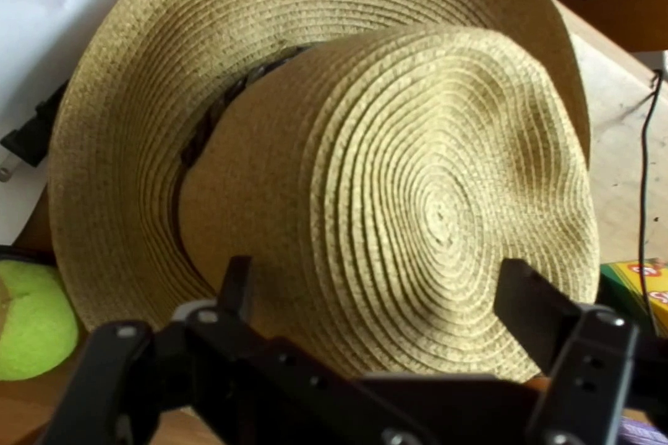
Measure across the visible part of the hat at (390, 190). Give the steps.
Physical span ≈ 26.2 cm
Edge pixels: (49, 190), (589, 190)
Span in the image = 589 - 49 = 540 px
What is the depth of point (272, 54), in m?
0.24
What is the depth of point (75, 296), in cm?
22.7
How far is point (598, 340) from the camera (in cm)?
10.2
